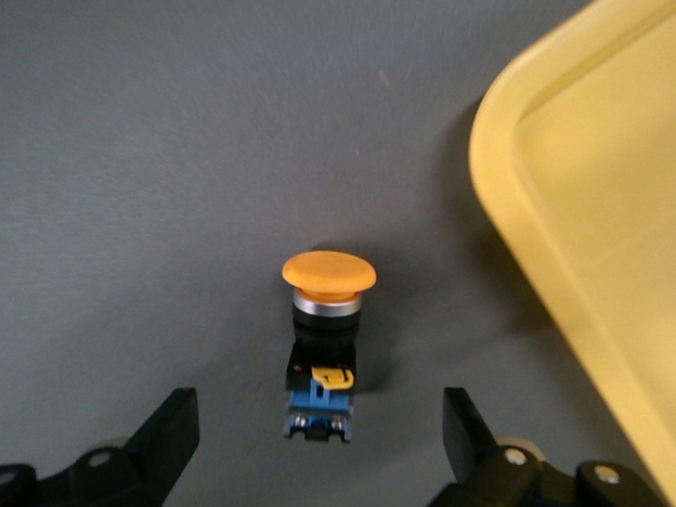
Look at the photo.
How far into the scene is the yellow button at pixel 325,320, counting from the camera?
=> around 6.7 inches
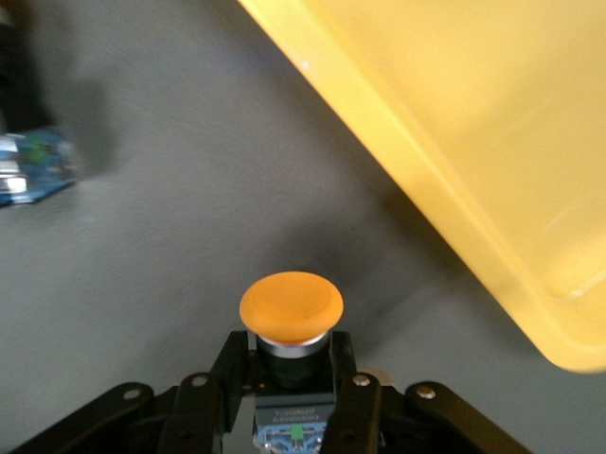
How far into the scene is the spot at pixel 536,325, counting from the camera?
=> around 6.8 inches
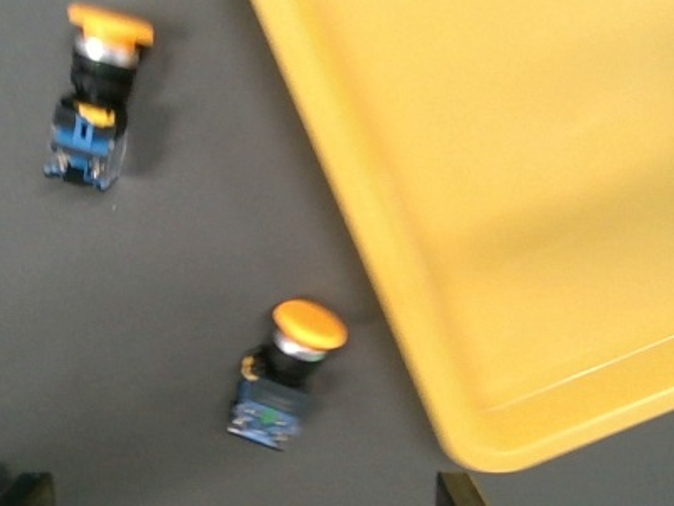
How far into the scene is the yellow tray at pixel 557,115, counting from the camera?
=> around 13.6 inches
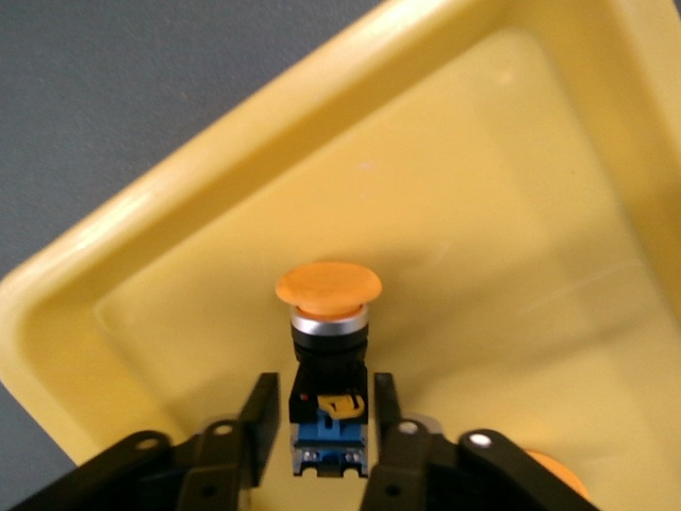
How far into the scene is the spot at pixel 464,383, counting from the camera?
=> around 7.2 inches
